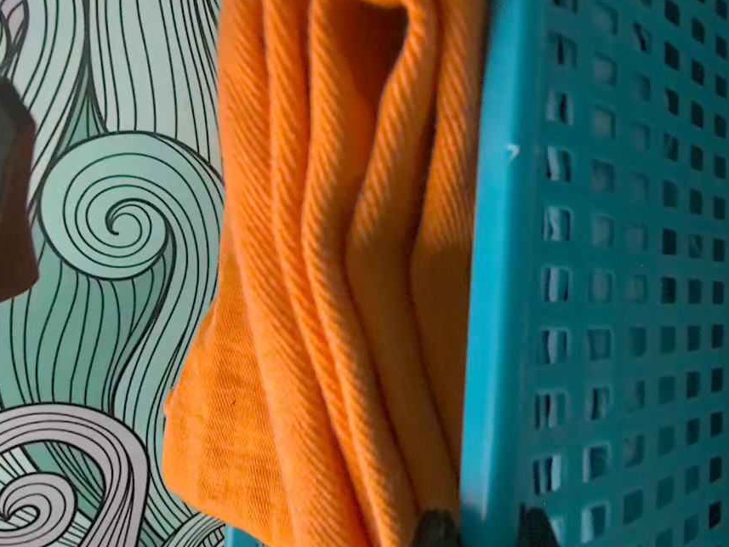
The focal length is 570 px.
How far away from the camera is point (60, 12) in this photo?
1.825ft

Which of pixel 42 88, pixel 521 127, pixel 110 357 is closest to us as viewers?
pixel 521 127

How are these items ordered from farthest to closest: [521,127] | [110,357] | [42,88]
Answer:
[110,357] > [42,88] > [521,127]

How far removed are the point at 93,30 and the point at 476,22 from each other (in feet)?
1.870

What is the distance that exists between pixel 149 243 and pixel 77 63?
0.173 m

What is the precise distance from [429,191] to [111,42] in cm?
56.2

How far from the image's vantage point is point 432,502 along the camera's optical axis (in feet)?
0.355

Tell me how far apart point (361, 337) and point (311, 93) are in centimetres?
4.2

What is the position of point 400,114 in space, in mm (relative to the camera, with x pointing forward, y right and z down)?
(99, 7, -26)

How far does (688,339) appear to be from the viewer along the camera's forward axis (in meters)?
0.136

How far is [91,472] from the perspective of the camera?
694mm

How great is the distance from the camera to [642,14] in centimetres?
11.7

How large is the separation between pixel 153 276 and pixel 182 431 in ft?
1.518

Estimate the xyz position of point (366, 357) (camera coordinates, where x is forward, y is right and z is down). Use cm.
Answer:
(10.8, 0.1, 1.4)

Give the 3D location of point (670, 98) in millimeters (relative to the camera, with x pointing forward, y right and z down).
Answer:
(128, 76, -40)

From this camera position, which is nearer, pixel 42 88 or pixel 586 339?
pixel 586 339

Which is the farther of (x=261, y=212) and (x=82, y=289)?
(x=82, y=289)

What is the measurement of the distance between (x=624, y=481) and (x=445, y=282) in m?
0.059

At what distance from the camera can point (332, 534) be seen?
110mm

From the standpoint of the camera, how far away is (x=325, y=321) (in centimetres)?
10.7

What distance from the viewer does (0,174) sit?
0.609 ft

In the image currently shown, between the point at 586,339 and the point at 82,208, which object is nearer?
the point at 586,339

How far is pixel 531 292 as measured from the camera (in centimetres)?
9.7
